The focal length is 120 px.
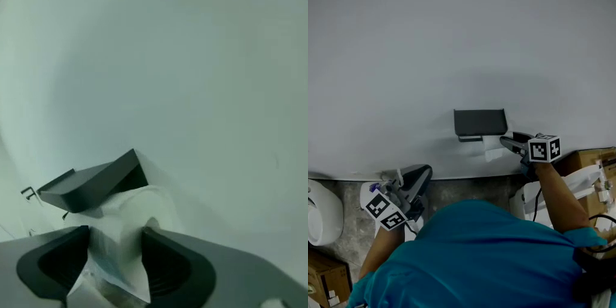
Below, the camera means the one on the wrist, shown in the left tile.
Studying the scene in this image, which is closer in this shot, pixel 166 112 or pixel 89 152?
pixel 166 112

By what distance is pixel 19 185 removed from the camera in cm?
106.7

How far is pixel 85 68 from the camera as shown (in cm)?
13.2

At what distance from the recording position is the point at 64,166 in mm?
248

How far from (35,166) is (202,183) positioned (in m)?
0.621

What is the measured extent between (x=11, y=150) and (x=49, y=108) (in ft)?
3.936

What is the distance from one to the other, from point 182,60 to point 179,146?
0.267 feet

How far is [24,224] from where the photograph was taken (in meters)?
0.748

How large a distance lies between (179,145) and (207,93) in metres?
0.056

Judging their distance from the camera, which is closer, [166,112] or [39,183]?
[166,112]

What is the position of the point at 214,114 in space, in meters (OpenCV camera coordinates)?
(0.055, -0.035, 0.110)

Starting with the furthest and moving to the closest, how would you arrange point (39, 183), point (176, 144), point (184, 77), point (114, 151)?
point (39, 183)
point (114, 151)
point (176, 144)
point (184, 77)

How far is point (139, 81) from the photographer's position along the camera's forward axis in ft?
0.394

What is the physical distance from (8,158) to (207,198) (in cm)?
235.5

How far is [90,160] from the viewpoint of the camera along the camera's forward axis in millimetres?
196

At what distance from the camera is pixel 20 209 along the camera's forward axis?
986 mm

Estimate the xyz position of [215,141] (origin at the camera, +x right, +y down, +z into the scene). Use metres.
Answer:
(0.059, -0.012, 0.119)

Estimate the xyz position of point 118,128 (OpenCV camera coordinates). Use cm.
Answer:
(-4.4, -3.3, 15.1)

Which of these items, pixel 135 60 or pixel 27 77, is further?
pixel 27 77

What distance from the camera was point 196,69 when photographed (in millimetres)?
101

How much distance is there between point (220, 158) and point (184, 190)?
0.185ft

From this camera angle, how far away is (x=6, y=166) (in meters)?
0.977

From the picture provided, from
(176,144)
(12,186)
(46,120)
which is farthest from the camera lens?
(12,186)
